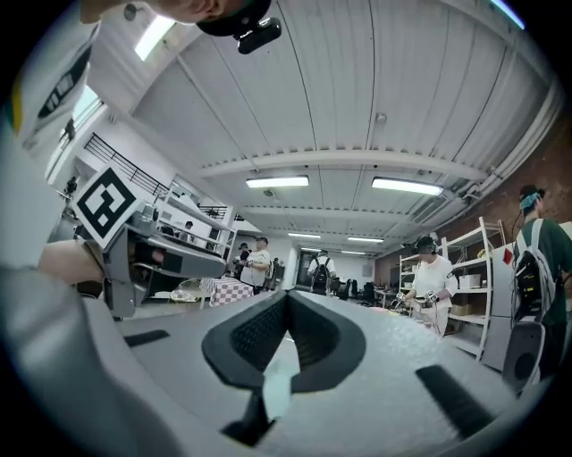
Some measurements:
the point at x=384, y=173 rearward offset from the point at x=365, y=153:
0.32 metres
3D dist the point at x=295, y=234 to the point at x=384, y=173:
3.78 metres
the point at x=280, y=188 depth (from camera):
3.18 metres
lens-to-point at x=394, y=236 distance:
4.27 metres
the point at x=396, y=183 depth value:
1.61 metres
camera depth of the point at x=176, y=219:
5.16 metres
